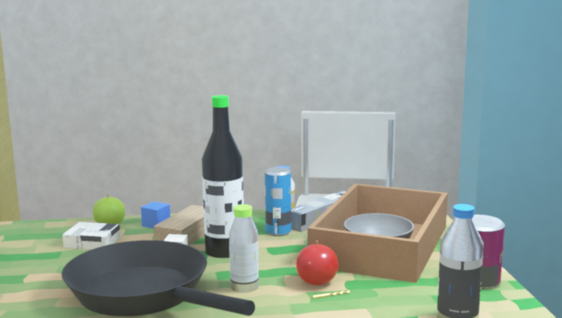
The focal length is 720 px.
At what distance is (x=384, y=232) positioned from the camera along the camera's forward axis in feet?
4.724

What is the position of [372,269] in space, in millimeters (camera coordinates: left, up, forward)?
(-161, -194, 1272)

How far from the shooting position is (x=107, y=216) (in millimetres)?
1502

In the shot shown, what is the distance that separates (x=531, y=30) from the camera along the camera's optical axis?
2.450 metres

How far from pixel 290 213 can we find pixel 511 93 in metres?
1.327

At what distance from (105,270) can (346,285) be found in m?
0.428

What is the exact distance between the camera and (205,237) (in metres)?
1.375

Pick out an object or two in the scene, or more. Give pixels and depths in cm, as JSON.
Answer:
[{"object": "box", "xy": [91, 235], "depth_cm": 140.6}, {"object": "bottle", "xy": [460, 267], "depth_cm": 106.5}, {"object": "can", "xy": [278, 201], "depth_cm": 145.0}, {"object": "pan", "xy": [144, 277], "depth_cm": 127.2}]

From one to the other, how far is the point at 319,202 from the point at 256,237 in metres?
0.376

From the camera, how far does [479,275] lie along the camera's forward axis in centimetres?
107.9

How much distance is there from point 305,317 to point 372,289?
151 millimetres

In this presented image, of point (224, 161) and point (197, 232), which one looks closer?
point (224, 161)

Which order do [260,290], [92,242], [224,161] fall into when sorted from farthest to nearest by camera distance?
1. [92,242]
2. [224,161]
3. [260,290]

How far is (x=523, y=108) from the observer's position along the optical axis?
8.257 ft

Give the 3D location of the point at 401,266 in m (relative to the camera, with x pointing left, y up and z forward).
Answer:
(-0.208, -0.186, 1.251)

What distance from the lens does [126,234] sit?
1.489 m

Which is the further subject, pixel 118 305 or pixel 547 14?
pixel 547 14

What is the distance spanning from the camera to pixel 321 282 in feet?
4.002
